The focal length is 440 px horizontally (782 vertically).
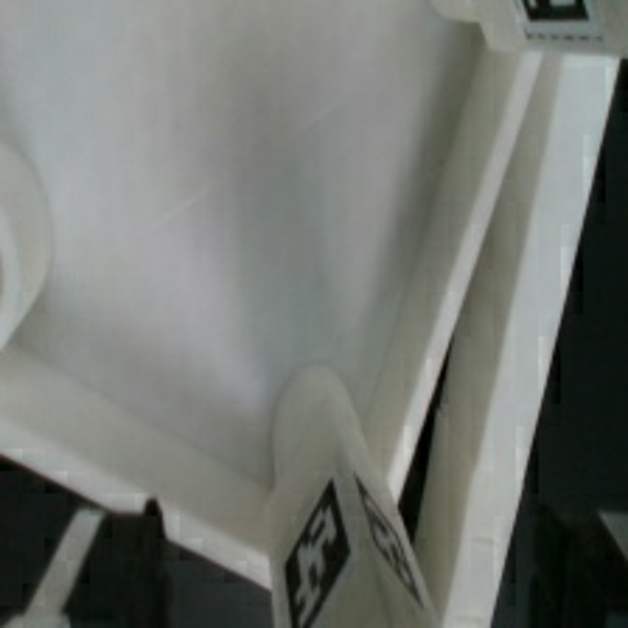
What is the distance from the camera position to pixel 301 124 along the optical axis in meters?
0.154

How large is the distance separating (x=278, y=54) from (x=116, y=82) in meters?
0.052

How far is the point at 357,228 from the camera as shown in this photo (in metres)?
0.164

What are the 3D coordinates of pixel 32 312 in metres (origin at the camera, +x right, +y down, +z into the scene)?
(-0.095, 0.001, 0.148)

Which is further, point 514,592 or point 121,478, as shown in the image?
point 514,592

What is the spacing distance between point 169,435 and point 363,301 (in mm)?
78

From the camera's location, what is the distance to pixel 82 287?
5.89 inches

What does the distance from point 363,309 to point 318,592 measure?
0.244 ft

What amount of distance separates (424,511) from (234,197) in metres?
0.112

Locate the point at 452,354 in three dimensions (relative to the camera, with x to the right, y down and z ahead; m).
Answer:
(0.056, 0.011, 0.183)

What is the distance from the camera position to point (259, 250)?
0.159 metres

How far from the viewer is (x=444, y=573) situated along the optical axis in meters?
0.175

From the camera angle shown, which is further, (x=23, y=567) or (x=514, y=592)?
(x=514, y=592)

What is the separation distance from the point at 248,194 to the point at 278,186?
1.1 centimetres

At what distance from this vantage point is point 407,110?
15.9 centimetres

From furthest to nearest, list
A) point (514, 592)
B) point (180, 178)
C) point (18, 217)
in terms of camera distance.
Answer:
point (514, 592), point (180, 178), point (18, 217)

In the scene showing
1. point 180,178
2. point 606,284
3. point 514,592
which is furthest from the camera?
point 514,592

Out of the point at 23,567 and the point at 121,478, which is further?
the point at 23,567

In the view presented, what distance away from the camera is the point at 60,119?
139mm

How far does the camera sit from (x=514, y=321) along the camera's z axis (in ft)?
0.505

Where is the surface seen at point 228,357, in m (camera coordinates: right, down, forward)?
(-0.033, 0.010, 0.163)

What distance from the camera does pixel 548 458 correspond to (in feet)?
0.672

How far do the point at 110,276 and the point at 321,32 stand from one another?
0.085m
